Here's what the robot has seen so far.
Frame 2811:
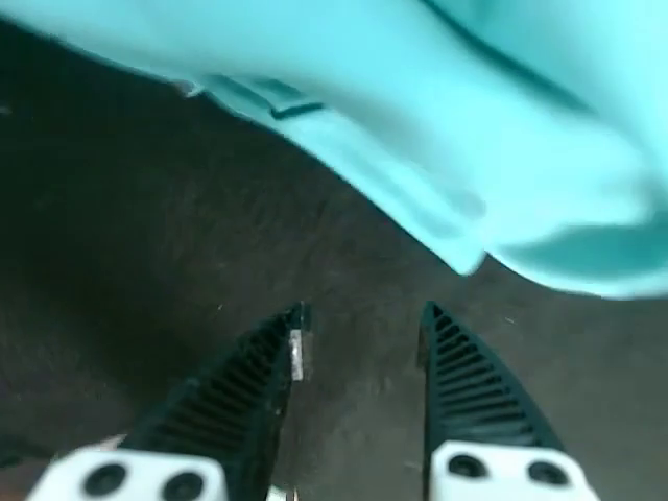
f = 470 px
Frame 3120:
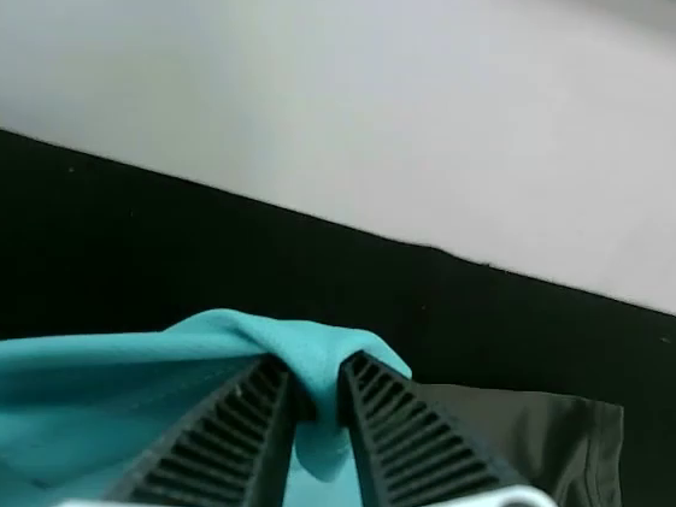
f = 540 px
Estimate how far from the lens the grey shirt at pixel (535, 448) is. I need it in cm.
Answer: 34.9 cm
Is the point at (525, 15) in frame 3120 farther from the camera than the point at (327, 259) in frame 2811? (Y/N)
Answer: Y
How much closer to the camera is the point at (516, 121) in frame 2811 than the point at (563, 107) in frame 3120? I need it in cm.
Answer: 21.9 cm
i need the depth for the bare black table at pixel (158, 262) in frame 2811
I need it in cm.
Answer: 19.2 cm
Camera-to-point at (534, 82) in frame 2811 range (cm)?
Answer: 16.2 cm
